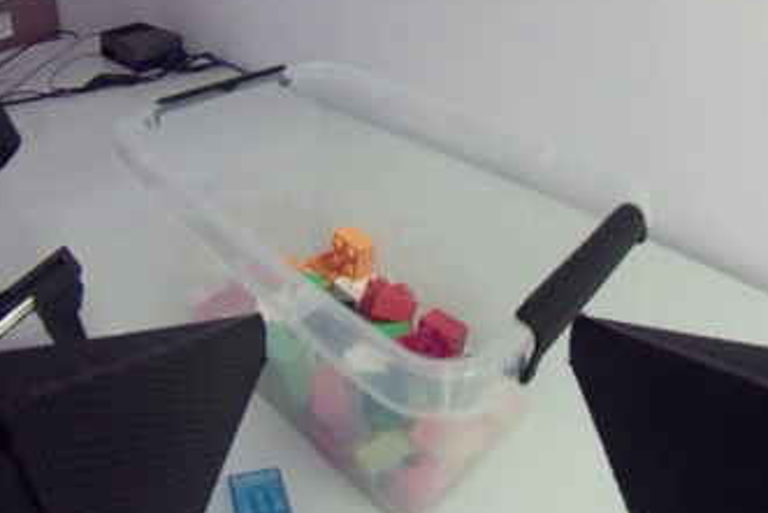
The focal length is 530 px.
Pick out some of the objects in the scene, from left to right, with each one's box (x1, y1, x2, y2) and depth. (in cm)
- green toy block: [265, 323, 316, 409], 25.2 cm
- red toy block: [311, 362, 357, 432], 23.2 cm
- orange toy block: [332, 227, 376, 279], 40.5 cm
- green toy block: [353, 432, 415, 481], 22.3 cm
- red toy block: [360, 276, 418, 323], 36.5 cm
- green toy block: [362, 395, 411, 432], 20.7 cm
- red toy block: [397, 327, 457, 357], 34.2 cm
- red toy block: [418, 309, 469, 355], 36.6 cm

